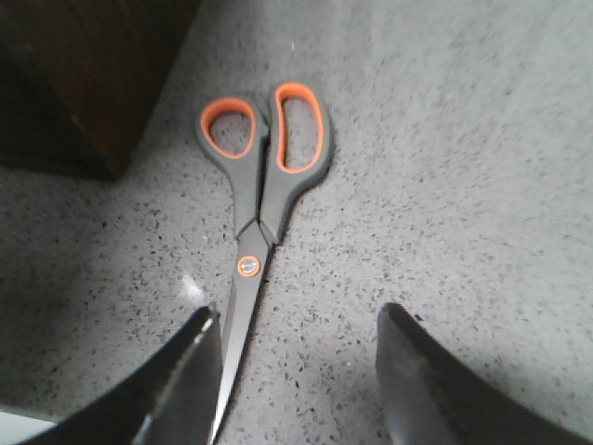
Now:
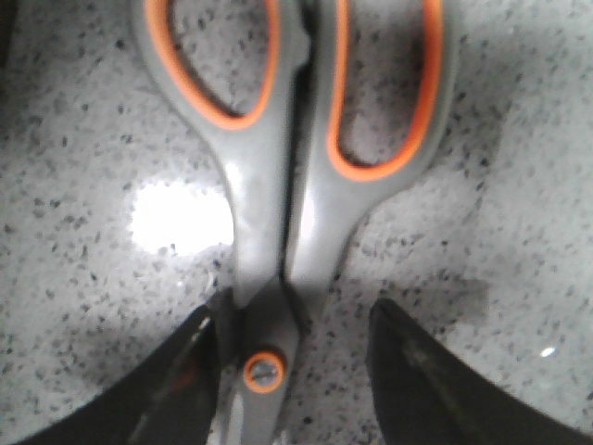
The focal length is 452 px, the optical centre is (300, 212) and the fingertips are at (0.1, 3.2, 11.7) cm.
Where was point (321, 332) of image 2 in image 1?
[281, 257]
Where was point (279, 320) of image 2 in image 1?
[256, 240]
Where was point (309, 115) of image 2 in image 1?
[268, 155]
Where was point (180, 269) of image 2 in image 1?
[205, 230]
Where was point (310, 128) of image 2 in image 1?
[269, 157]
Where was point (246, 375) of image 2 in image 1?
[239, 268]
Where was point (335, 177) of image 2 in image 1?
[281, 172]
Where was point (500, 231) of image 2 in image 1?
[369, 202]
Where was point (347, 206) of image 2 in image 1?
[287, 183]
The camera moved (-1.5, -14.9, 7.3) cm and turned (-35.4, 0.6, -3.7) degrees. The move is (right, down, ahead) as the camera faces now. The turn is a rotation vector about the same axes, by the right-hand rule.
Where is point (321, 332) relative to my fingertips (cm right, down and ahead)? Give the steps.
In image 1: (281, 257)
Lens distortion: small
With the camera's turn undone = (281, 257) rotated by (35.4, -0.6, 3.7) degrees = (280, -48)
Shift in y = -48 - 332 = -380 px
Pixels from centre = -48 - 212 = -260 px
Depth = (focal length * move down - pixels from centre * move ahead) / shift = (452 * (-14.9) - (-260) * 7.3) / (-380) = (-6734.8 - (-1898)) / (-380) = -4836.8 / (-380) = 12.7 cm
Right of the camera = (x - centre x) * depth / focal length = (321 - 300) * 12.7 / 452 = 0.6 cm
Down from the camera = (y - centre y) * depth / focal length = (332 - 212) * 12.7 / 452 = 3.4 cm
From the fingertips = (right, down, depth) - fingertips = (0.6, 3.4, 12.7) - (0.1, 3.2, 11.7) = (0.5, 0.2, 1.0) cm
Would closing now pinch that exact spot? maybe
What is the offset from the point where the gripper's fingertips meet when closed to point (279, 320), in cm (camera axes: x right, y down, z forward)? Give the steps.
In image 1: (256, 240)
Lens distortion: small
With the camera's turn undone = (256, 240) rotated by (35.4, -0.6, 3.7) degrees = (251, -73)
Shift in y = -73 - 320 = -393 px
Pixels from centre = -73 - 212 = -285 px
Depth = (focal length * move down - pixels from centre * move ahead) / shift = (452 * (-14.9) - (-285) * 7.3) / (-393) = (-6734.8 - (-2080.5)) / (-393) = -4654.3 / (-393) = 11.8 cm
Right of the camera = (x - centre x) * depth / focal length = (279 - 300) * 11.8 / 452 = -0.5 cm
Down from the camera = (y - centre y) * depth / focal length = (320 - 212) * 11.8 / 452 = 2.8 cm
From the fingertips = (right, down, depth) - fingertips = (-0.5, 2.8, 11.8) - (0.1, 3.2, 11.7) = (-0.6, -0.4, 0.1) cm
Would closing now pinch that exact spot? yes
